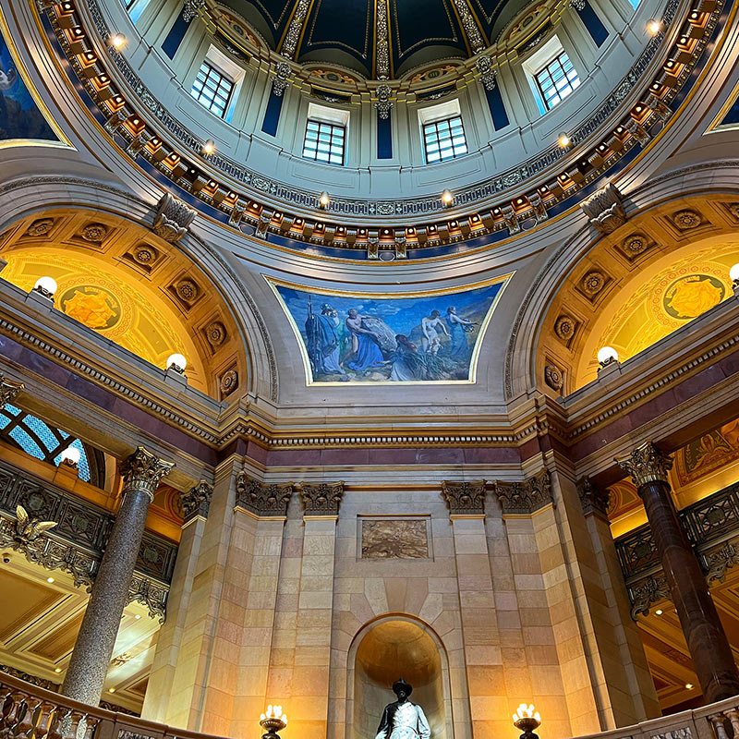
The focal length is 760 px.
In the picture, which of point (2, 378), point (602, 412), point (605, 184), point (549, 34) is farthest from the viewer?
point (549, 34)

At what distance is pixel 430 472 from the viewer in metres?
15.3

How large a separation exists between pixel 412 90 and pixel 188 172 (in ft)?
29.1

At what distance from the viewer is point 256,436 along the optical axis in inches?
615

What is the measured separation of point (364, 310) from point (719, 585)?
32.3ft

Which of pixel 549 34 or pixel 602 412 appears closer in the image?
pixel 602 412

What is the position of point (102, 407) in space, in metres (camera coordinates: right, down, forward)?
(-4.96, 0.71, 14.01)

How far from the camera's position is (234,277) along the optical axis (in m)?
17.9

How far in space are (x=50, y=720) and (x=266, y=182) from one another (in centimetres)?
1488

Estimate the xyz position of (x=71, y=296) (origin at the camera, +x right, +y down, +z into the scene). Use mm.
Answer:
(-6711, -1634, 17016)

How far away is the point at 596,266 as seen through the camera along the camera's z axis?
17.8 metres

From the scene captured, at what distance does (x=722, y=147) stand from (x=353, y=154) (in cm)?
1092

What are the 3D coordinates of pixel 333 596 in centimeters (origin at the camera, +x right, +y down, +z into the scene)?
(-64, 406, 1354)

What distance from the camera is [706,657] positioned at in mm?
11266

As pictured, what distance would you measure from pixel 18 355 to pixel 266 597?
6.10 metres

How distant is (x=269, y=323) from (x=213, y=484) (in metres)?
4.39

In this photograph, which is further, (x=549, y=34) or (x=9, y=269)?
(x=549, y=34)

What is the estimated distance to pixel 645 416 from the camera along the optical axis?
1453 cm

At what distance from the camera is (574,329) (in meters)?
18.0

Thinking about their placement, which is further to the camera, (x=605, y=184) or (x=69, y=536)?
(x=605, y=184)

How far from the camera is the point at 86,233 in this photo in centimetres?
1638

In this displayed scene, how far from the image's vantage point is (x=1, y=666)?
50.2ft

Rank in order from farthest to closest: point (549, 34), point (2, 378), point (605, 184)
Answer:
point (549, 34), point (605, 184), point (2, 378)
